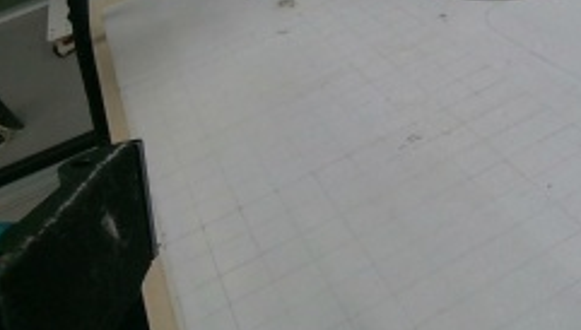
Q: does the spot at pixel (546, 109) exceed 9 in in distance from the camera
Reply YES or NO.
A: YES.
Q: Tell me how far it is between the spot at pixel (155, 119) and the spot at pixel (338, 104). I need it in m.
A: 0.145 m.
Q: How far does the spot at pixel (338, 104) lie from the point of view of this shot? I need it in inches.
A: 14.1 in.
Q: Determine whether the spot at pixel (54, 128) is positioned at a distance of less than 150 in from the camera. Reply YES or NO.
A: YES.
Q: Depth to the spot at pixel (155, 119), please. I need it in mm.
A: 408 mm.
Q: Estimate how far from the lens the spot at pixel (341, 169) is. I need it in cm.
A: 31.2 cm.
